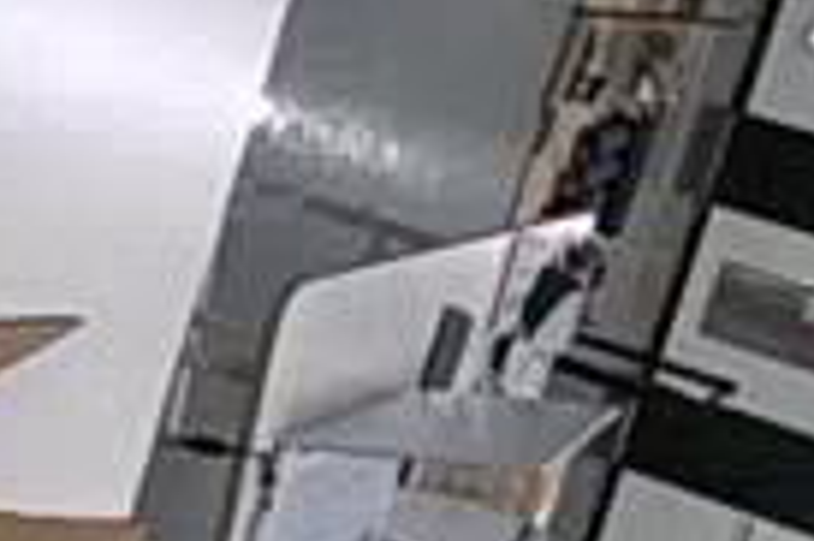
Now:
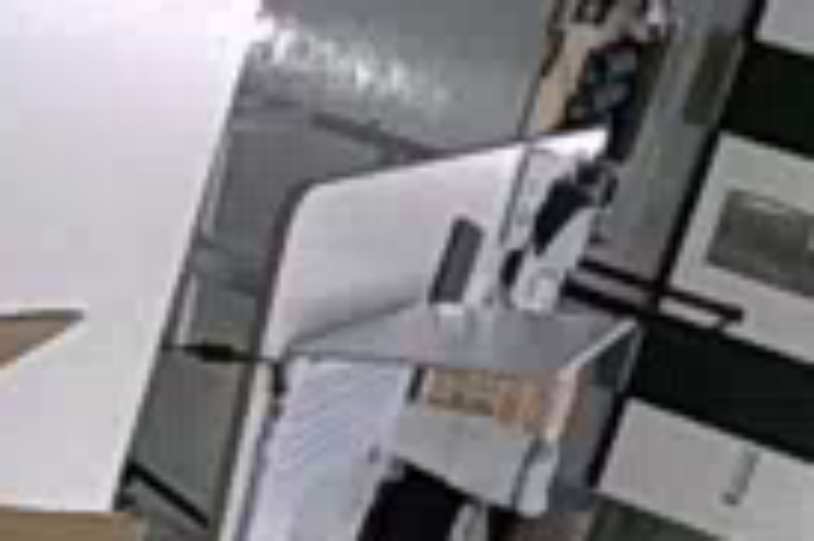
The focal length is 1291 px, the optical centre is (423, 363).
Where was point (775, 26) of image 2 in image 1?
[765, 101]
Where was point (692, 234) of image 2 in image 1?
[685, 306]
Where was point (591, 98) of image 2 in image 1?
[583, 174]
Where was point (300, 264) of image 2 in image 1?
[290, 358]
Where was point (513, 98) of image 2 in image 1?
[506, 175]
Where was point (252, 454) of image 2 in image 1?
out of view
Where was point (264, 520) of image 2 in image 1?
out of view
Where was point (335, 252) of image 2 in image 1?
[325, 346]
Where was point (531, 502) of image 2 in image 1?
out of view
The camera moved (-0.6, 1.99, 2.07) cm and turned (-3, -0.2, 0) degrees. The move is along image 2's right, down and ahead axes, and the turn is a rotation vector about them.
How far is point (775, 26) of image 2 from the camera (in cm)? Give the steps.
Match in image 1: (765, 101)
Lens distortion: small
With the camera's turn undone = (765, 101) rotated by (3, 0.2, 0) degrees = (774, 30)
Disparity in y = 30 - 26 = 4 px, too small to triangulate
Estimated depth: about 962.8 cm
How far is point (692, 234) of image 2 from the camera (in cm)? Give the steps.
Match in image 1: (685, 306)
Lens distortion: small
With the camera's turn undone = (685, 306) rotated by (3, 0.2, 0) degrees = (691, 238)
Disparity in y = 238 - 234 = 4 px, too small to triangulate
Estimated depth: about 994.9 cm
